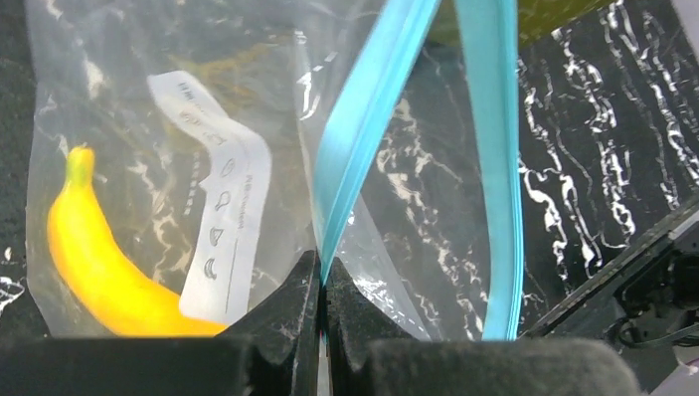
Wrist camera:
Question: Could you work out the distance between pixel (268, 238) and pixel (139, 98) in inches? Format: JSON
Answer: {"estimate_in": 5.4}

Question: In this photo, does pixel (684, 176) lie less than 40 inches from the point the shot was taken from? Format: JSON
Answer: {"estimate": true}

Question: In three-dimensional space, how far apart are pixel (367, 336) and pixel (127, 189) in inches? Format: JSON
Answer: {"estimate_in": 10.2}

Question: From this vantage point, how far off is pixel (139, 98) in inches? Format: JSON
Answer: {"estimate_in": 11.8}

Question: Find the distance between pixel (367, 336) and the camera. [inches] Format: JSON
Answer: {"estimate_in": 3.1}

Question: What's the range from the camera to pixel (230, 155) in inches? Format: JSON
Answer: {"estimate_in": 12.8}

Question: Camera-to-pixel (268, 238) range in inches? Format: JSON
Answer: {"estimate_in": 12.9}

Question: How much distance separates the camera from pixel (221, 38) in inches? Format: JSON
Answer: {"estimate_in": 13.2}

